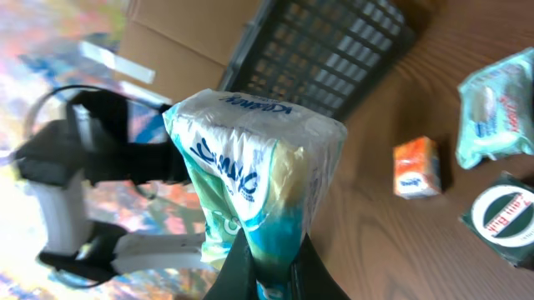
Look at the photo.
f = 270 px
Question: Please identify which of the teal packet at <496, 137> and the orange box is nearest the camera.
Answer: the teal packet

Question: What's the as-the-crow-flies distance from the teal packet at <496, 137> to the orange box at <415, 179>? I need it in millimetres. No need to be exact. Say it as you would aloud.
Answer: ninety-five millimetres

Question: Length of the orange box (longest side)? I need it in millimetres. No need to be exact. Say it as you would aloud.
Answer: seventy-six millimetres

